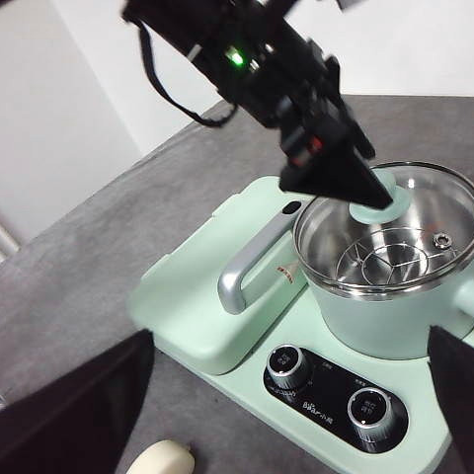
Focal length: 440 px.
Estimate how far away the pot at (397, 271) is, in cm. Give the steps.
Real size ~ 16.8 cm
Opposite edges: (399, 358), (413, 163)
Apparent size = sqrt((413 - 399)**2 + (358 - 163)**2) = 196 px
Distance from the camera = focal length * real size / apparent size = 440 * 16.8 / 196 = 37.7 cm
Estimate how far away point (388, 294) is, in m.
0.321
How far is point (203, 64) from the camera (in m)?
0.291
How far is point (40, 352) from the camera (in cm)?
60.5
